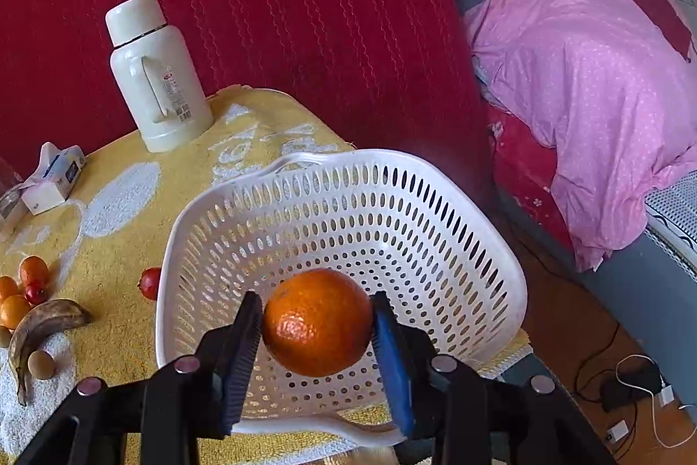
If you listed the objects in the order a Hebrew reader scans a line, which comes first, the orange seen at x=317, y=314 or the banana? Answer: The orange
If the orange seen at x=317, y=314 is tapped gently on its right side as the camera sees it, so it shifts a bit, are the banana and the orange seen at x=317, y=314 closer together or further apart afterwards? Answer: Closer together
